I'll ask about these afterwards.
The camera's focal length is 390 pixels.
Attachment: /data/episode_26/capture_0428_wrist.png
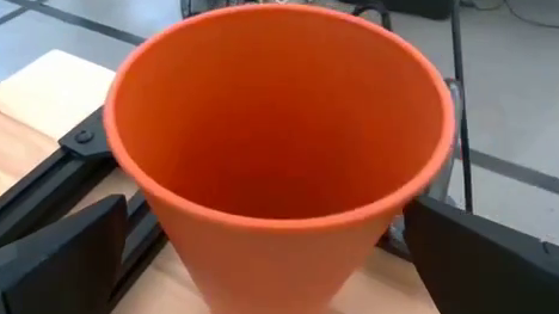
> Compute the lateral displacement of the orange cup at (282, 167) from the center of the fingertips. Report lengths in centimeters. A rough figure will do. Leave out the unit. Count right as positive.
1
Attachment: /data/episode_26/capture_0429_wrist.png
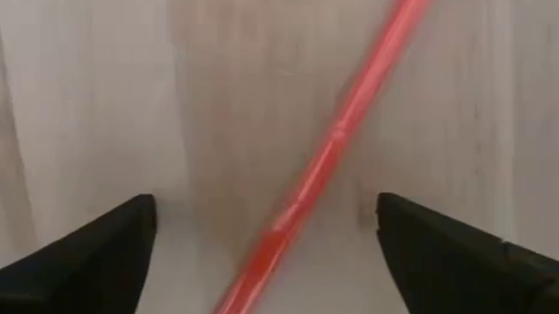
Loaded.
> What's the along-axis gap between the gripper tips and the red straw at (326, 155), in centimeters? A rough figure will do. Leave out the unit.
1
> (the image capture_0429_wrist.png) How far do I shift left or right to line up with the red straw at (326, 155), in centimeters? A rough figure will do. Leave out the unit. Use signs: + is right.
2
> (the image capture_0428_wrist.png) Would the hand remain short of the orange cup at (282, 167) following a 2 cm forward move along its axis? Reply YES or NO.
YES.
